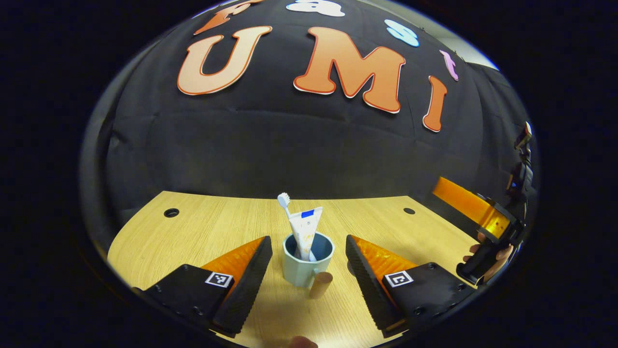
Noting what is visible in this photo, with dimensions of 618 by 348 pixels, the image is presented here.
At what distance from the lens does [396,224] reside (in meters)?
0.430

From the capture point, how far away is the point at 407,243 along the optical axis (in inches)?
13.12

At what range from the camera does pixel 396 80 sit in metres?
0.374

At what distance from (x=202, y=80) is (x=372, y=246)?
57.7 cm

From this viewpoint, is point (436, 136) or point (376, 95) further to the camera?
point (436, 136)

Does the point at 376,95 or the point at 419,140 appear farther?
the point at 419,140

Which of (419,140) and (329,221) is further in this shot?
(419,140)

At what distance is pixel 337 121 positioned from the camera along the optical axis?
441 mm

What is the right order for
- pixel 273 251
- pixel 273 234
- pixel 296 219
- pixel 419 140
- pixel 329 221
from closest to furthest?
pixel 296 219 → pixel 273 251 → pixel 273 234 → pixel 329 221 → pixel 419 140

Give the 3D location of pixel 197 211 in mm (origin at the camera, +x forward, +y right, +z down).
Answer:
(374, -339, 117)

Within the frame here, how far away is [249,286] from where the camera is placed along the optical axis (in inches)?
2.80

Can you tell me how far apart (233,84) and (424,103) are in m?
0.717

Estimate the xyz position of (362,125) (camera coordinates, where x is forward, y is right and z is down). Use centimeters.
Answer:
(45.9, 17.8, -19.5)

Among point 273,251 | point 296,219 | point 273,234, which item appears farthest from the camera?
point 273,234

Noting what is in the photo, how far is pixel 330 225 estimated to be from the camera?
1.337 ft

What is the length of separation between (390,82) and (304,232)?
0.569 metres

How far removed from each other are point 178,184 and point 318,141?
0.538 meters

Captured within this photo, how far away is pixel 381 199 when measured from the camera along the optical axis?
0.612 meters

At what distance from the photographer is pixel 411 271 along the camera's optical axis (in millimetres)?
61

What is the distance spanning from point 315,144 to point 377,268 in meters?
0.428

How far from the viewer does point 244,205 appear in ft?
1.507

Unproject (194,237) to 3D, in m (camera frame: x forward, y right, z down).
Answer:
(0.275, -0.276, 0.164)

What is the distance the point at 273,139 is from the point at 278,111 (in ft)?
0.311
